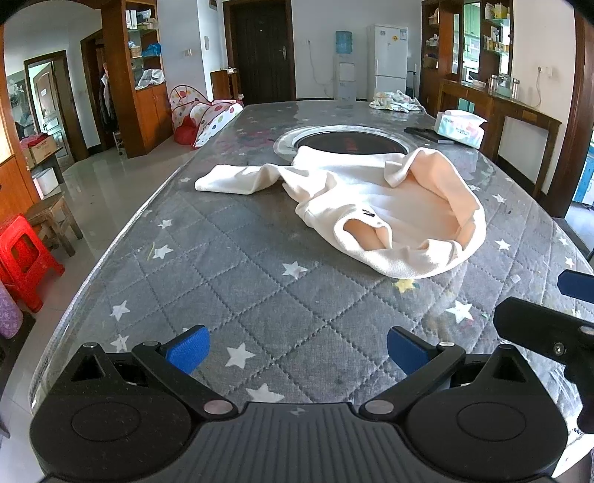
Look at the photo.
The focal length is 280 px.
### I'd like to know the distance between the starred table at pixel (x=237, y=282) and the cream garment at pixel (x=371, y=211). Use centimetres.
14.8

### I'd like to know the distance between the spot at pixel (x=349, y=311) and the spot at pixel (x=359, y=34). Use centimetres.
454.5

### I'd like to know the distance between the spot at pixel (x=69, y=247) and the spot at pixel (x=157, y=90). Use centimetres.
253.4

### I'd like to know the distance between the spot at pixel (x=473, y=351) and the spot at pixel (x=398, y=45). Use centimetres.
426.6

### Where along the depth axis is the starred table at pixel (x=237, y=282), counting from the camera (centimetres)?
25.5

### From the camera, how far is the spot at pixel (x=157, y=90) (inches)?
107.3

